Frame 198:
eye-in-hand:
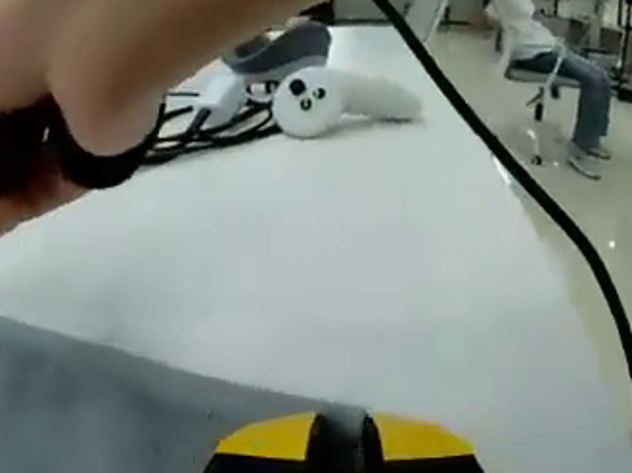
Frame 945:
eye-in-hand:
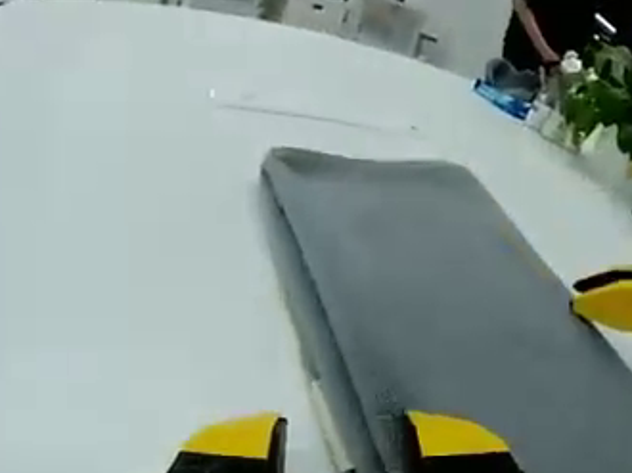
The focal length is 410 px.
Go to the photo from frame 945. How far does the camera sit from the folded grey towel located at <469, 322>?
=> around 167 mm
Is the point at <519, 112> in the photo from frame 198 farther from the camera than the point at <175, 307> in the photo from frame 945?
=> yes
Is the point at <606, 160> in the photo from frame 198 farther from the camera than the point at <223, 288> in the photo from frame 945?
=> yes
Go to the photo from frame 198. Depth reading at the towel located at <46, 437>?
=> around 121 mm
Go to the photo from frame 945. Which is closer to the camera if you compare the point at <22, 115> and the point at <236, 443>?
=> the point at <236, 443>
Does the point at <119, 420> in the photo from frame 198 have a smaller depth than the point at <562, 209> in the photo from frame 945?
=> yes
